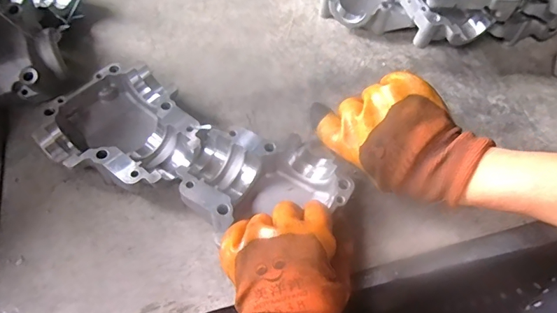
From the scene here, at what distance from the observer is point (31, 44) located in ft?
1.465

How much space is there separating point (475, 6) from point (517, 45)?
0.144 meters

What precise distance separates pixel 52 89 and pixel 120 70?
8.2cm

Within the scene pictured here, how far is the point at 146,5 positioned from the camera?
595 mm

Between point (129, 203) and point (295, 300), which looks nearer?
point (295, 300)

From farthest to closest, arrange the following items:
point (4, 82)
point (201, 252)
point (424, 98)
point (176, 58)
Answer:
point (176, 58) > point (4, 82) > point (201, 252) > point (424, 98)

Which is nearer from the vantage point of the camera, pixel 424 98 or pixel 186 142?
pixel 424 98

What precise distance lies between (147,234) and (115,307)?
69 millimetres

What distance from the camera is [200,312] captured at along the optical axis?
14.15 inches

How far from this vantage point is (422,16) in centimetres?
49.1

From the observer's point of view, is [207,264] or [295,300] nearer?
[295,300]

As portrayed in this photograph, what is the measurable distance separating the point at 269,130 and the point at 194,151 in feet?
0.329

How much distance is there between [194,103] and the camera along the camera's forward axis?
1.607ft

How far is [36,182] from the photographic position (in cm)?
42.1

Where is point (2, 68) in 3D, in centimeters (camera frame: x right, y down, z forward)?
(-29.1, -9.3, 44.3)

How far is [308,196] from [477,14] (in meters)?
0.306

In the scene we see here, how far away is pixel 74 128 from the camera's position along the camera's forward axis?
0.439m

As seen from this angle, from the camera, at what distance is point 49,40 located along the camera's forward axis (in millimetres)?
463

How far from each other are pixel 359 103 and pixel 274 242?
148 mm

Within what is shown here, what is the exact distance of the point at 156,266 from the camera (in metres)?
0.380

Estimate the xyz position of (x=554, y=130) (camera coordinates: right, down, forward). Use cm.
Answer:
(32.8, -3.1, 49.9)

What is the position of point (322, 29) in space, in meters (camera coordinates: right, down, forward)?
(0.060, -0.176, 0.581)

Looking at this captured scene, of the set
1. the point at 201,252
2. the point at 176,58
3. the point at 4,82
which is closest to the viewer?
the point at 201,252
